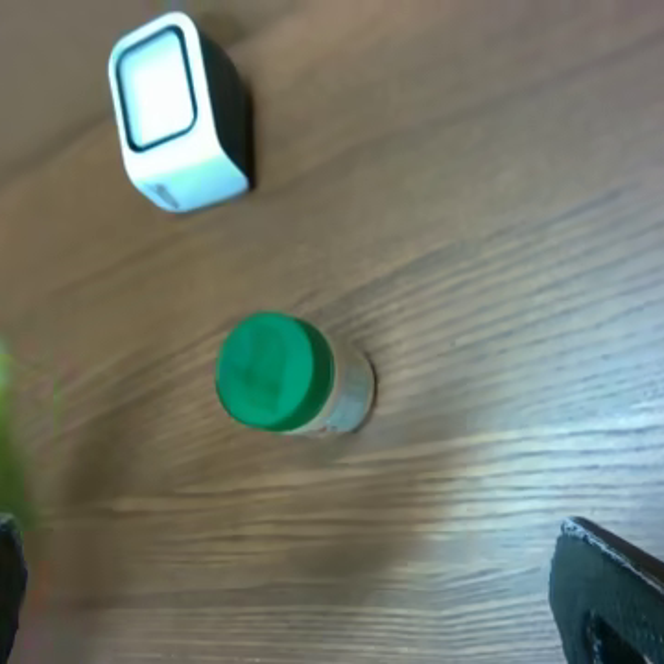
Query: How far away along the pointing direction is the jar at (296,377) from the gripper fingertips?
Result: Approximately 20.8 centimeters.
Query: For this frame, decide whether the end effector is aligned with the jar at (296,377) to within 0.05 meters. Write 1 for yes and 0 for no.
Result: 0
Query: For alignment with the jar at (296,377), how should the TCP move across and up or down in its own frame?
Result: Right: 0.5 centimeters, then down: 8.4 centimeters.
